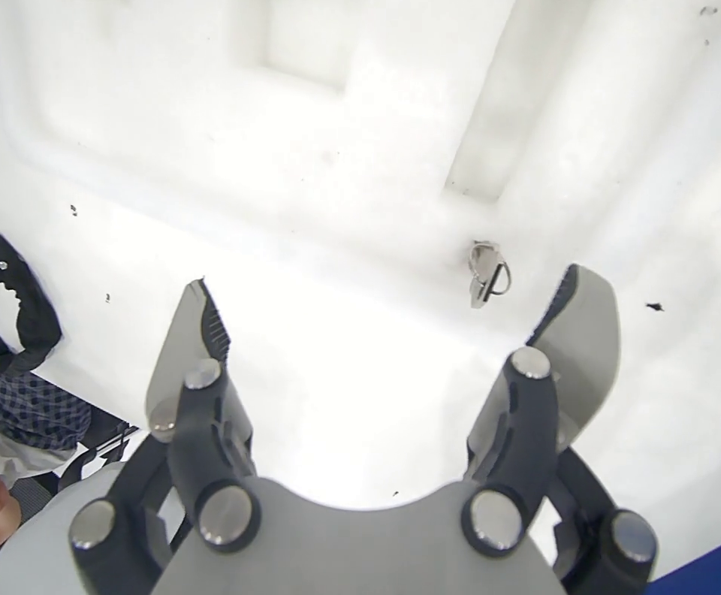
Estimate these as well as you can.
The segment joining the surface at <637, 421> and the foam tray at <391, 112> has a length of 21.4 cm.
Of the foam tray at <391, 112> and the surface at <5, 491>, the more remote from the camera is the surface at <5, 491>.
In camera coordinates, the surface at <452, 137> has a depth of 12.0 cm.
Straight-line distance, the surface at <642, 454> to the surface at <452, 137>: 22.2 cm.
